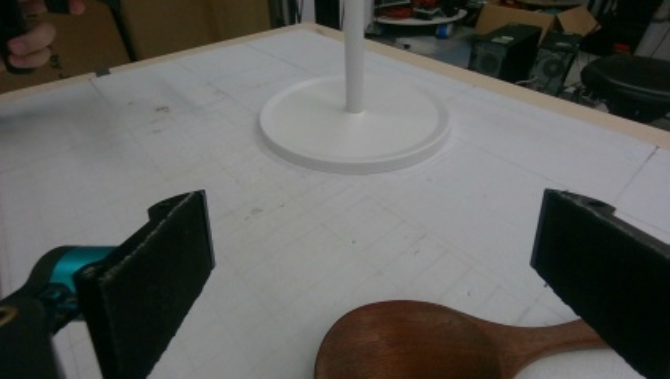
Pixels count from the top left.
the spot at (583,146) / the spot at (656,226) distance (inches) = 4.3
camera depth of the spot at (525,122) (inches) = 14.5
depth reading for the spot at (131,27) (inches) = 62.2
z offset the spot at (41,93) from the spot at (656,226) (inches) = 8.8
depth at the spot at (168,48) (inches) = 67.6
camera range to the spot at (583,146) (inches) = 13.1
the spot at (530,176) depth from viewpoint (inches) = 11.7
